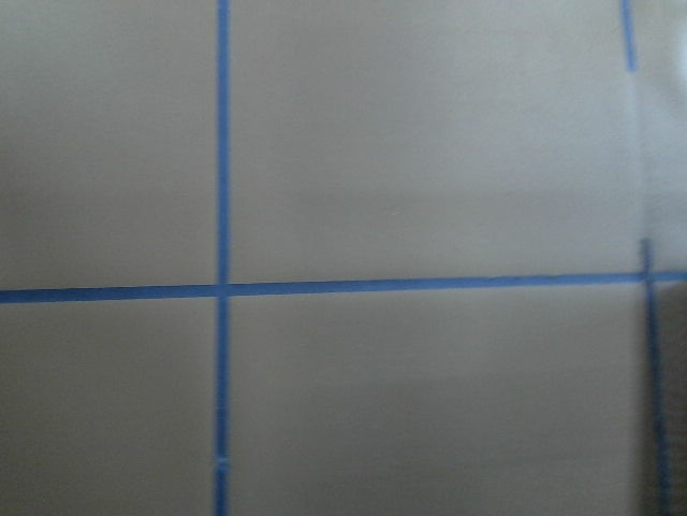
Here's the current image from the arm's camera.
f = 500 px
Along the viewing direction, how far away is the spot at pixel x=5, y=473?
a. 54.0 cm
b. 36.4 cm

b

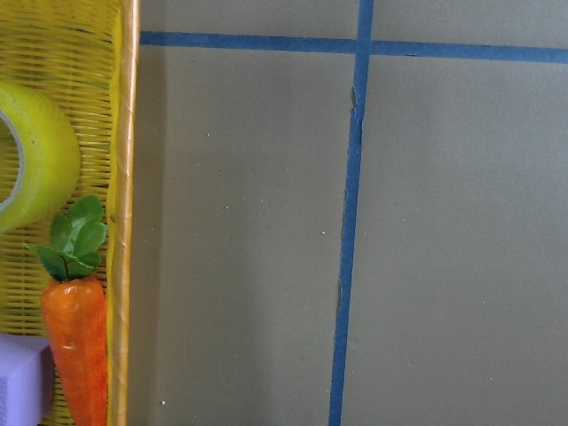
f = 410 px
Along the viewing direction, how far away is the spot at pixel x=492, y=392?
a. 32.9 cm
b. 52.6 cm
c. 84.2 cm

a

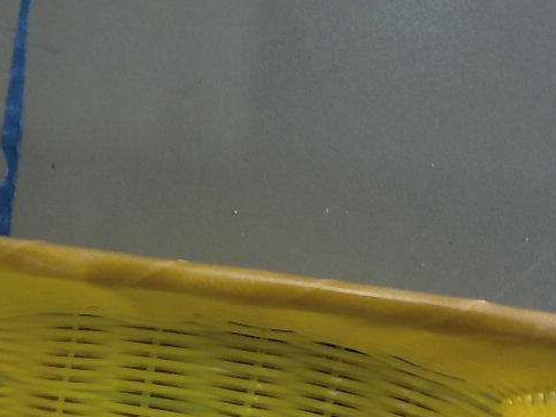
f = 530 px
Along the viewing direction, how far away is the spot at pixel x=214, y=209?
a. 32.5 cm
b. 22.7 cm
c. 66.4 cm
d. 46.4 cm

b

